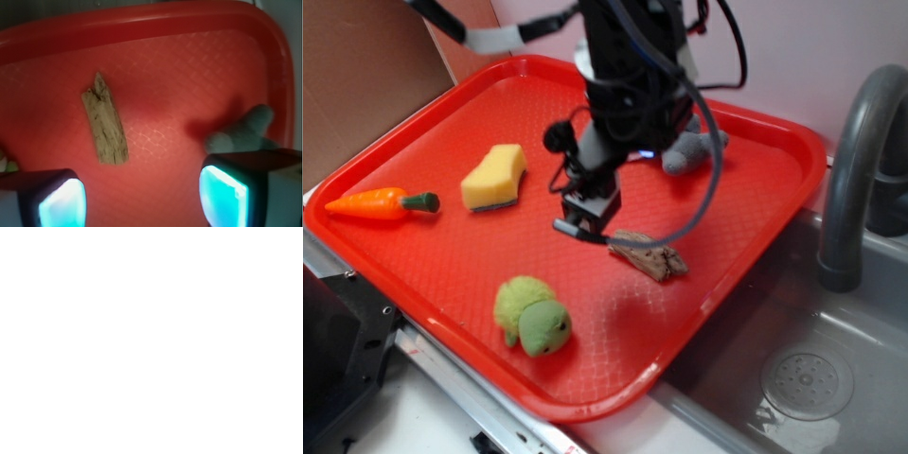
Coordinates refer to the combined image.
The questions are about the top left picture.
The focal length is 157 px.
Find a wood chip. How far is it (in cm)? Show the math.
Pixel: (105, 125)
Edges: (94, 82), (116, 163)
Size in the image = sqrt((116 - 94)^2 + (163 - 82)^2) = 84 px
Physical size ≈ 5.9 cm
Depth = focal length * physical size / size in the image = 157 * 5.9 / 84 = 11.0 cm
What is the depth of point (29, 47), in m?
0.091
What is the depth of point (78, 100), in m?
0.108
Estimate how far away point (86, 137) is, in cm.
11.4
